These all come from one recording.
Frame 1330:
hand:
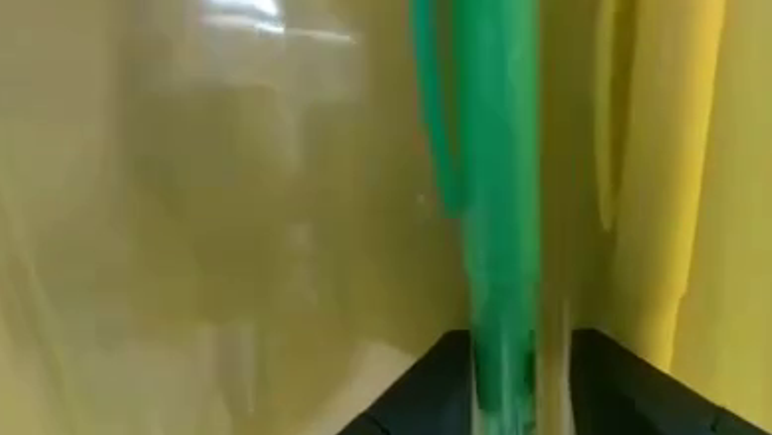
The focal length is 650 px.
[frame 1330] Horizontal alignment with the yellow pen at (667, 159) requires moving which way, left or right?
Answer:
right
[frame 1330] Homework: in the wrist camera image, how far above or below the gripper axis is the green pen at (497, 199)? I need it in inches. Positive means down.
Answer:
-1.2
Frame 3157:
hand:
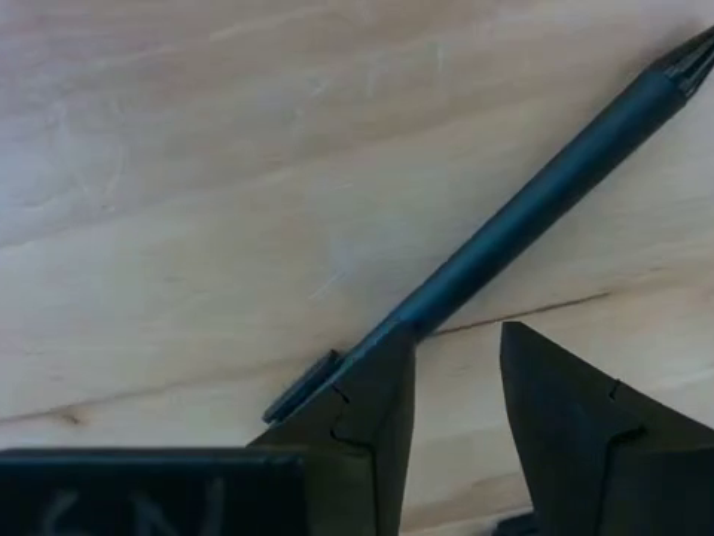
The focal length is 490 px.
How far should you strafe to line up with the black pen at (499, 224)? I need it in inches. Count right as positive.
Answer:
+0.2
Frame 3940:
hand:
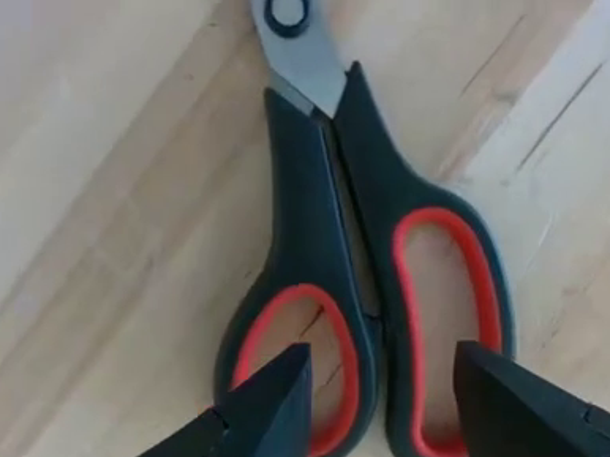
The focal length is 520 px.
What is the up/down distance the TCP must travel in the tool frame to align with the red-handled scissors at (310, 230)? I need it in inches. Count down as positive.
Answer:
-1.0
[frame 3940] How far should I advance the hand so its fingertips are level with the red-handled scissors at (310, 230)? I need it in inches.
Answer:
0.7
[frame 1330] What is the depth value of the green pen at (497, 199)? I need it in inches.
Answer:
3.5
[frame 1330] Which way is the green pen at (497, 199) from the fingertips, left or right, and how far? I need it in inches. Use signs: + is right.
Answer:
-0.3
